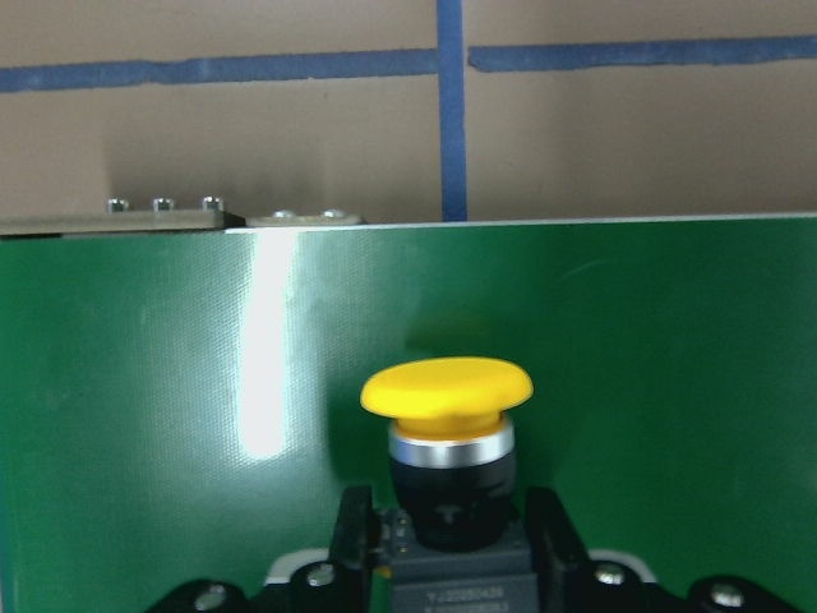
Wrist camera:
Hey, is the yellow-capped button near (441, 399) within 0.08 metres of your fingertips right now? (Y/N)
Y
